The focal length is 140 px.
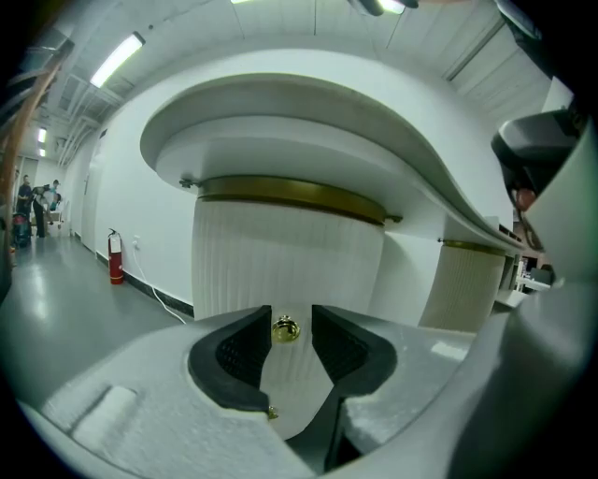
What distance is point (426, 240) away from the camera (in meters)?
0.658

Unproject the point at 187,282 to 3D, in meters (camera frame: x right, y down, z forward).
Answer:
(-0.711, 0.287, 0.747)

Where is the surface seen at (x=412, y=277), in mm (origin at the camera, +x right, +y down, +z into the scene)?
(671, 235, 679)

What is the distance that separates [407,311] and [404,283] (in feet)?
0.693

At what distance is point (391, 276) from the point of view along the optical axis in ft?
2.263

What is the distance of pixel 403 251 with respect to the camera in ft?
2.212

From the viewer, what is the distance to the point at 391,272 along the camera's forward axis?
2.256 ft

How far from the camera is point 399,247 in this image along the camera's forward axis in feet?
2.208

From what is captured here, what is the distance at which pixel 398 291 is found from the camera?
691mm

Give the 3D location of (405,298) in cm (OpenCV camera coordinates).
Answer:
(65.0, 37.1, 68.9)

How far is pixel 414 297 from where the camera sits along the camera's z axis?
68.7cm

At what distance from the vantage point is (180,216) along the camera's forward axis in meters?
0.727

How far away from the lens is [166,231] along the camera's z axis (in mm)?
737
